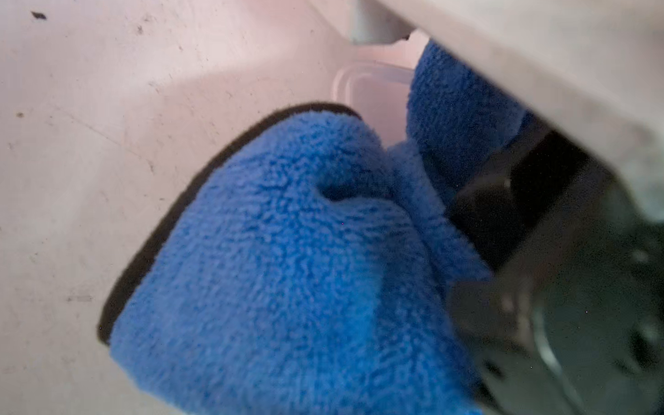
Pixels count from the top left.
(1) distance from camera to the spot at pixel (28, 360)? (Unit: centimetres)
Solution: 10.4
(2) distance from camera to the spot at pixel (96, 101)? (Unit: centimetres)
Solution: 12.0
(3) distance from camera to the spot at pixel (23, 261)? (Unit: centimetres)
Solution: 10.7
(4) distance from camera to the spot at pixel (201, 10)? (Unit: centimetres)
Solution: 13.6
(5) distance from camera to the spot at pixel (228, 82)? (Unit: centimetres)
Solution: 13.6
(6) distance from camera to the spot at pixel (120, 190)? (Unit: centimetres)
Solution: 11.8
